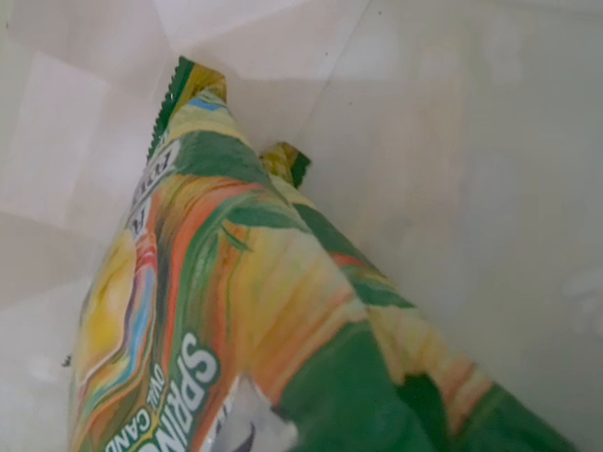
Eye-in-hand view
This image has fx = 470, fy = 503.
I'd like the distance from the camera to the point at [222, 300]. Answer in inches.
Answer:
About 4.0 inches
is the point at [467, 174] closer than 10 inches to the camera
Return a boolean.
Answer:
True
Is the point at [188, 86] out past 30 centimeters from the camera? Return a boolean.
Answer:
False
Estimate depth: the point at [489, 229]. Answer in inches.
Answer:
About 5.6 inches
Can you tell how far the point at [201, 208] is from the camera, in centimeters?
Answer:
About 11.6 centimeters
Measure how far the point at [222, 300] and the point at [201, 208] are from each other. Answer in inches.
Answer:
About 1.0 inches
